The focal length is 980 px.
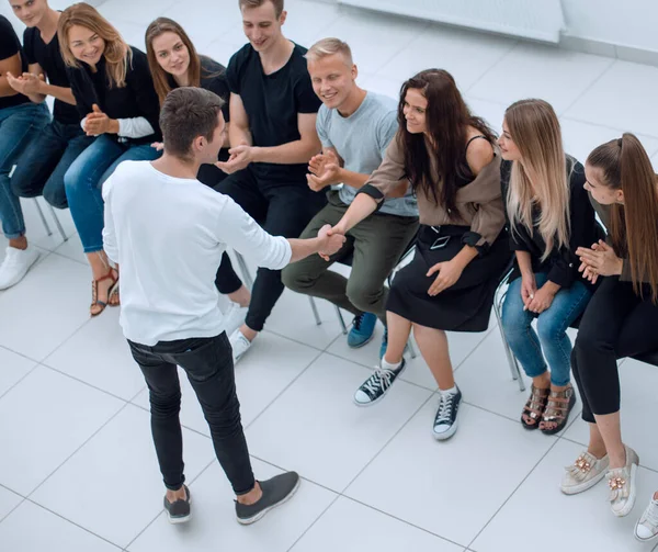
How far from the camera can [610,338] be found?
284cm

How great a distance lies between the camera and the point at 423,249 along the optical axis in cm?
334

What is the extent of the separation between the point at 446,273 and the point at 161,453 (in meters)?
1.08

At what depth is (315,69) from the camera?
330cm

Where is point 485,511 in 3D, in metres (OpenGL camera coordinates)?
(0.49, -0.73, -3.06)

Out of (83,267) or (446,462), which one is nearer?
(446,462)

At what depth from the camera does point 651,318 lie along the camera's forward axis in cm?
284

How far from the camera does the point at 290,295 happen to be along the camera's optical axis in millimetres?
4176

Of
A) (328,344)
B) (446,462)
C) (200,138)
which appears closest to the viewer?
(200,138)

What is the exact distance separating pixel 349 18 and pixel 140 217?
3.65 metres

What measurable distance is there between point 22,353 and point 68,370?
27 centimetres

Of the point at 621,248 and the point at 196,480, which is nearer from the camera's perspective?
the point at 621,248

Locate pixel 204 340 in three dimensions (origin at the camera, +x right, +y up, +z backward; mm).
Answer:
(-359, -187, -2840)

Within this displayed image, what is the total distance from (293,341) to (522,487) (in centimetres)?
118

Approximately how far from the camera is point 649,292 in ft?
9.37

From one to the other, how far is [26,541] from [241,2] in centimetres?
202

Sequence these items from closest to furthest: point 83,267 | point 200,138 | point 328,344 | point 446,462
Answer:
point 200,138 → point 446,462 → point 328,344 → point 83,267

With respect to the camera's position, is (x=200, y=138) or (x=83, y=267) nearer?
(x=200, y=138)

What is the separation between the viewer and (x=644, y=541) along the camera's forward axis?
284 centimetres

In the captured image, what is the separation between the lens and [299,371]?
377 cm

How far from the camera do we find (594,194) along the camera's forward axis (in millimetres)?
2742

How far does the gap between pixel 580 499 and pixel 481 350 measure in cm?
79

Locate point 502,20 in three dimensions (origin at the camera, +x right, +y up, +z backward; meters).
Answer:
(0.93, 1.36, -5.24)
